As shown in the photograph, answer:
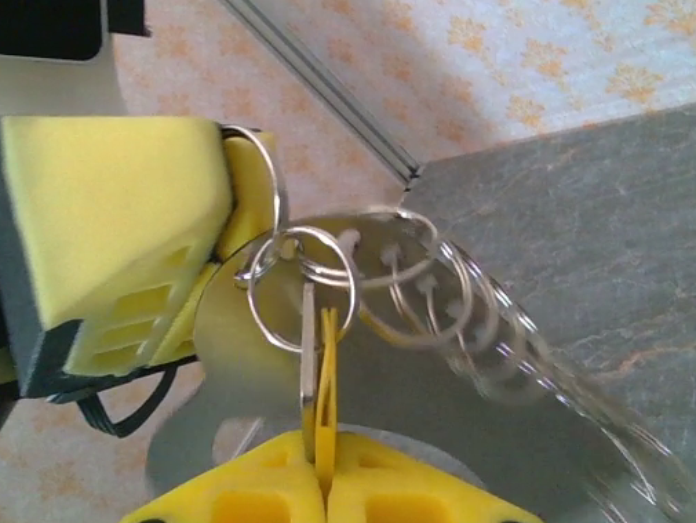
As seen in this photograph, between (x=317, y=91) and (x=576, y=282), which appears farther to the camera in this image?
(x=317, y=91)

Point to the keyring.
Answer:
(437,295)

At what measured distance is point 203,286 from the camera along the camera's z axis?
0.320ft

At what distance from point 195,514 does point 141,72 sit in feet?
2.55

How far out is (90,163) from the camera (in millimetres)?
81

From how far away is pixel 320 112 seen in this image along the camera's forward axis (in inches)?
34.16

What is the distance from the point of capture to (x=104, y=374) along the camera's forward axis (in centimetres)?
11.6

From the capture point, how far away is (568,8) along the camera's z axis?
521 mm

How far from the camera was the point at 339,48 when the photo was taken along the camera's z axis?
30.79 inches

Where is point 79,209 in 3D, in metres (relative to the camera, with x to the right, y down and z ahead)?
(-0.042, -0.008, 0.082)

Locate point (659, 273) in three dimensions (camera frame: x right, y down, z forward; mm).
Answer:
(247, 10, 433)

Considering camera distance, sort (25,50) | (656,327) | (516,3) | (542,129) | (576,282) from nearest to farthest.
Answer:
(25,50) → (656,327) → (576,282) → (516,3) → (542,129)

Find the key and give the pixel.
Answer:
(309, 359)

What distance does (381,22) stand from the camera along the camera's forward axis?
2.247 feet

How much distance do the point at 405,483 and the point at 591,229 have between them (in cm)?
50.0

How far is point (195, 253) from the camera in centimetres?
8.5

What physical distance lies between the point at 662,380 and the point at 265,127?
0.63 metres

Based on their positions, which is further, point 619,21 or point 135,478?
point 135,478

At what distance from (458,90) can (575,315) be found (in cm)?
36.6
